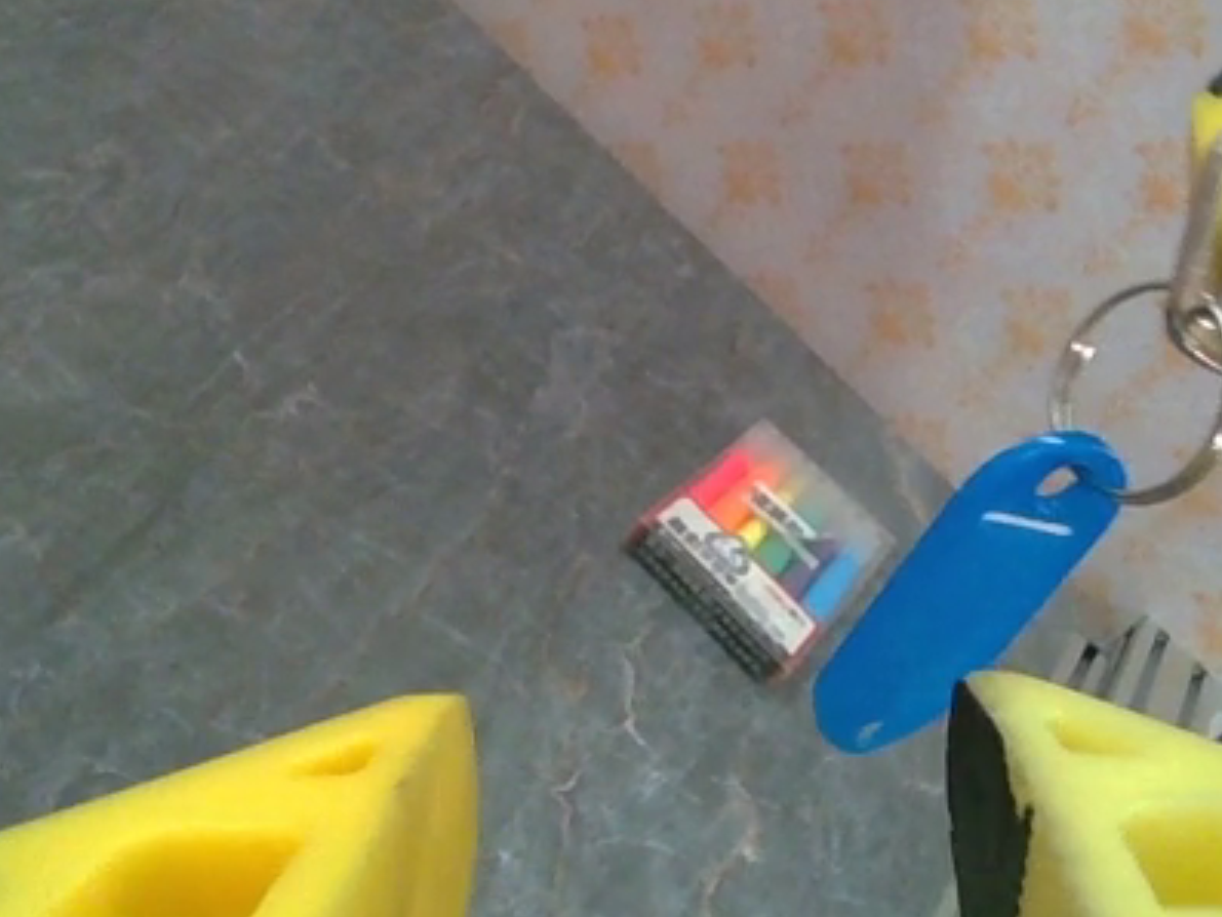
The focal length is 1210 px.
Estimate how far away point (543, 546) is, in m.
0.525
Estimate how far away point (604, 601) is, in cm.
52.2
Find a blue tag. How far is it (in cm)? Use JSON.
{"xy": [1001, 549], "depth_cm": 13.0}
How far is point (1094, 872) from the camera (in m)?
0.064
